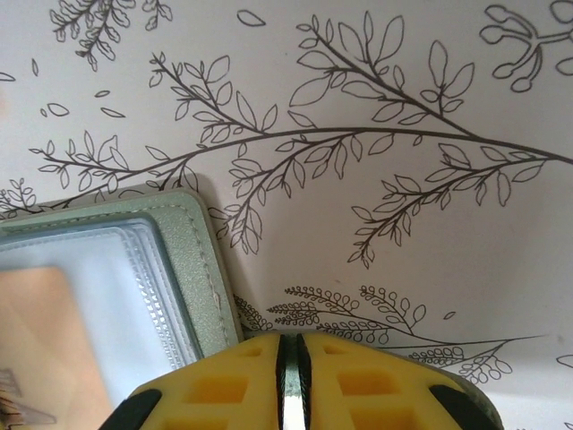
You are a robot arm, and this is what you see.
- How far off are the gripper fingertips from the beige card?
A: 0.113 m
B: 0.039 m
C: 0.080 m
D: 0.056 m
- C: 0.080 m
